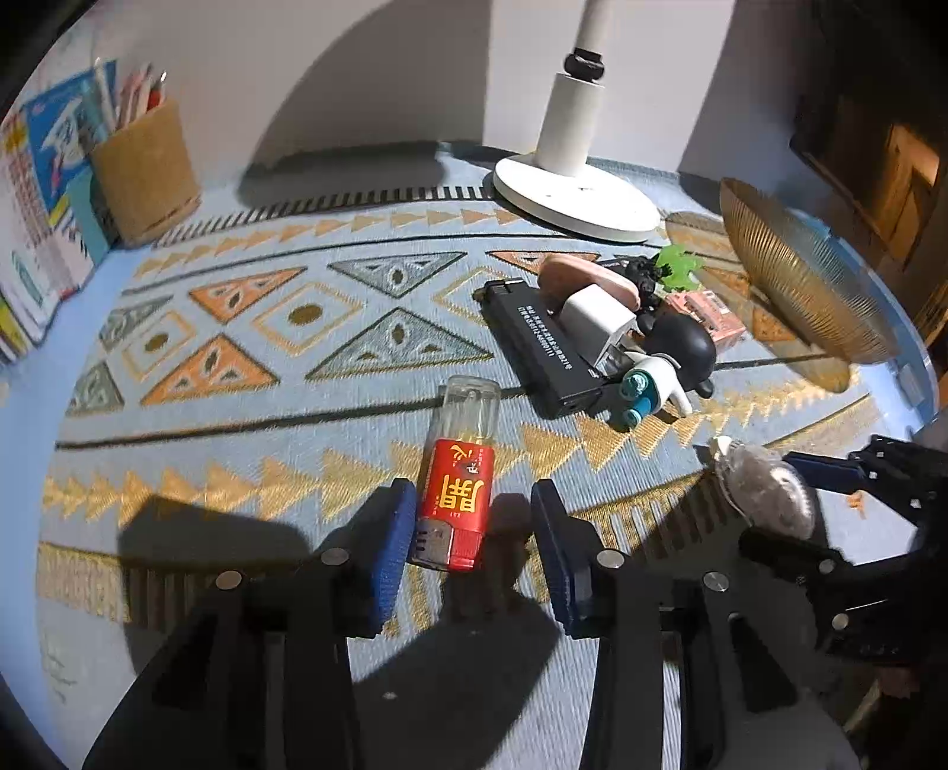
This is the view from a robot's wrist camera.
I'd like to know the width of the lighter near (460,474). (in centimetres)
2.2 centimetres
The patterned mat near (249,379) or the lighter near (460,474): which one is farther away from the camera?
the patterned mat
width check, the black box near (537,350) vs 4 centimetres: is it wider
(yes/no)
no
